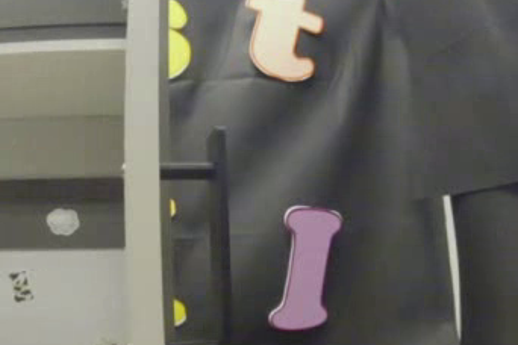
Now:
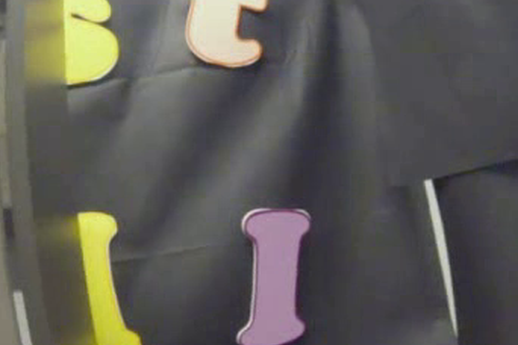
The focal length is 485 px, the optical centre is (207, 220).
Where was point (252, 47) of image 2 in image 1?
[306, 65]
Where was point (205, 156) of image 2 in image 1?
[258, 156]
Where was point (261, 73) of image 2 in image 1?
[312, 88]
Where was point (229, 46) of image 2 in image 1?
[286, 62]
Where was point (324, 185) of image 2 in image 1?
[357, 191]
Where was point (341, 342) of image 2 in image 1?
[358, 331]
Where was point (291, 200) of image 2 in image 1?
[327, 201]
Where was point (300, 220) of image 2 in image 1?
[333, 219]
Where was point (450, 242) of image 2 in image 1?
[461, 252]
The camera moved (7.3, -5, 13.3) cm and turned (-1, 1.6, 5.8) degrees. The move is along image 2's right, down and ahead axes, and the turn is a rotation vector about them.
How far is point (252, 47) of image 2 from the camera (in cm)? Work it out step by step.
In image 1: (306, 65)
Lens distortion: too large to triangulate
Depth ≈ 101.1 cm
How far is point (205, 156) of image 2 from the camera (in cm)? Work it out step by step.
In image 1: (258, 156)
Lens distortion: too large to triangulate
Depth ≈ 97.9 cm
